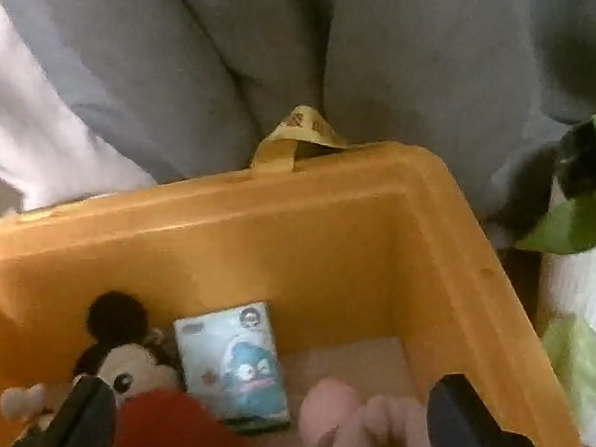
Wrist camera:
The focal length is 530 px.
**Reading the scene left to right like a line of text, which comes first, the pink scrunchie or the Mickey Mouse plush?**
the Mickey Mouse plush

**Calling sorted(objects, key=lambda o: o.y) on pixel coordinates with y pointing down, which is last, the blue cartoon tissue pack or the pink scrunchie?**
the pink scrunchie

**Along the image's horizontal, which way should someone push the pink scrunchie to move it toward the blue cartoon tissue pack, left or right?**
left

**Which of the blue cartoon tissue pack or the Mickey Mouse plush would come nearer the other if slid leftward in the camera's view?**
the blue cartoon tissue pack

